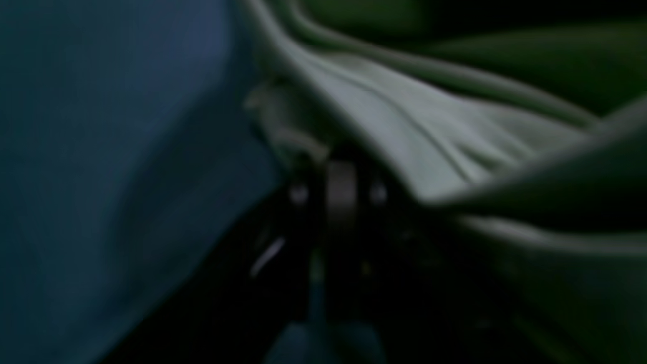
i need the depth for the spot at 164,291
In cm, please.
Looks like 14.5 cm.
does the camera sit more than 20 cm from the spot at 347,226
no
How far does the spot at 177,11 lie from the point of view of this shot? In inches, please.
Maybe 6.6 in.
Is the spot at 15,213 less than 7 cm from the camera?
no
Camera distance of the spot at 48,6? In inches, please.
The depth is 6.6 in.
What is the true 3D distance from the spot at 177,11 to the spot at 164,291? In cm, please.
Best guess: 11.4 cm.
